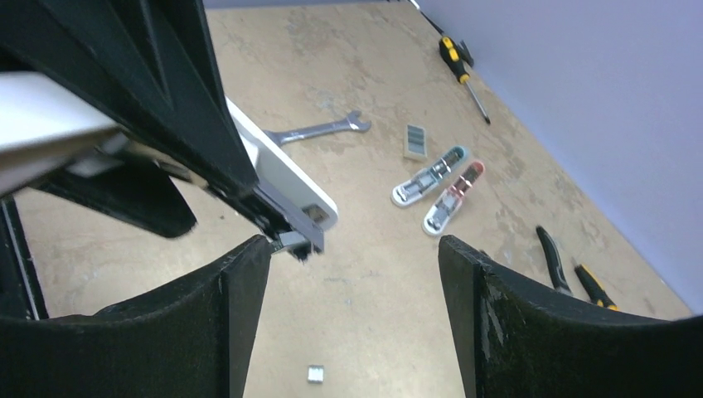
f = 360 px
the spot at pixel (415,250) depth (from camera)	17.0 inches
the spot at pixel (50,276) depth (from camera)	11.9 inches
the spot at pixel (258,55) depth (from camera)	20.6 inches
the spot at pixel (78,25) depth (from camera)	3.1 inches
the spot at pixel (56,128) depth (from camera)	3.1 inches
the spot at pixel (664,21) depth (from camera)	18.7 inches
